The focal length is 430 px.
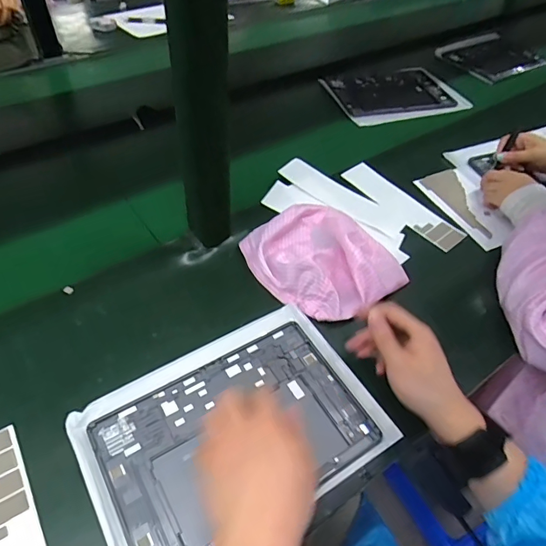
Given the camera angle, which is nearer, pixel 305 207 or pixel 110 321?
pixel 110 321

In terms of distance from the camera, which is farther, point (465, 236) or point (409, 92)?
point (409, 92)

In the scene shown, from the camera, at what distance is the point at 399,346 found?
424mm

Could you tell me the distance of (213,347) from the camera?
0.503 m

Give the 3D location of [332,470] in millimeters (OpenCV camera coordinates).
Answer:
(59, 194, 420)

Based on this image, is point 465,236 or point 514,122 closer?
point 465,236

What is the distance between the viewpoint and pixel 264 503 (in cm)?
30.2

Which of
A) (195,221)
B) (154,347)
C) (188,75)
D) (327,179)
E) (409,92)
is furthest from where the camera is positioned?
(409,92)

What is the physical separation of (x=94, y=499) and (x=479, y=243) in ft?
2.007

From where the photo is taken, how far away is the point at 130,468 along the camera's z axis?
408 mm

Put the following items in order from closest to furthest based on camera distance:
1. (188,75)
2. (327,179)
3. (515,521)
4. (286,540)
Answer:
1. (286,540)
2. (515,521)
3. (188,75)
4. (327,179)

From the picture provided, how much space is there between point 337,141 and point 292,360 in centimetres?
54.4

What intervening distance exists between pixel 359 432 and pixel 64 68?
1019 mm

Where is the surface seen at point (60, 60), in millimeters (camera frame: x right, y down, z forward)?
(-485, -485, 974)

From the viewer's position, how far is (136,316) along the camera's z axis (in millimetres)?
514

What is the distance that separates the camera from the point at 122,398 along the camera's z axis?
45.2 cm

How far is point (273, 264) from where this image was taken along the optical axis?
563 millimetres

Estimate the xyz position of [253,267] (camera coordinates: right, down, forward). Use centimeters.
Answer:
(-2.5, -0.7, 56.7)

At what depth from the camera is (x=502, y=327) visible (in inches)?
22.67

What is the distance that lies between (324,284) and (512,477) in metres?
0.276

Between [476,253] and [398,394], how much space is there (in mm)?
311

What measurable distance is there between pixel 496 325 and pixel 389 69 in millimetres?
765

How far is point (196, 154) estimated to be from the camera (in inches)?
19.73
